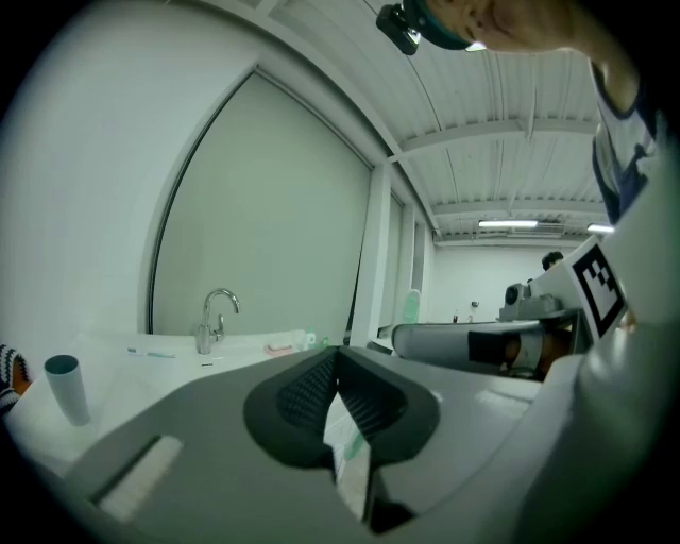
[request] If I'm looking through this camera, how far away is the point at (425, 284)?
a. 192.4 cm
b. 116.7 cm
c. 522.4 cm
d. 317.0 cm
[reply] d
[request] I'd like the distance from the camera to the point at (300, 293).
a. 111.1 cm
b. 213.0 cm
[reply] a
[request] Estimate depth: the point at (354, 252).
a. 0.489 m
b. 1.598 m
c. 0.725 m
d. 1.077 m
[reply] b
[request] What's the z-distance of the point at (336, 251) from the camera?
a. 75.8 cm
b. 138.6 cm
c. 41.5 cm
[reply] b
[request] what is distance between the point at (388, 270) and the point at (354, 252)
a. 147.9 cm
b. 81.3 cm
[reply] b
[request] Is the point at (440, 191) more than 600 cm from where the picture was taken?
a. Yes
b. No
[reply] b
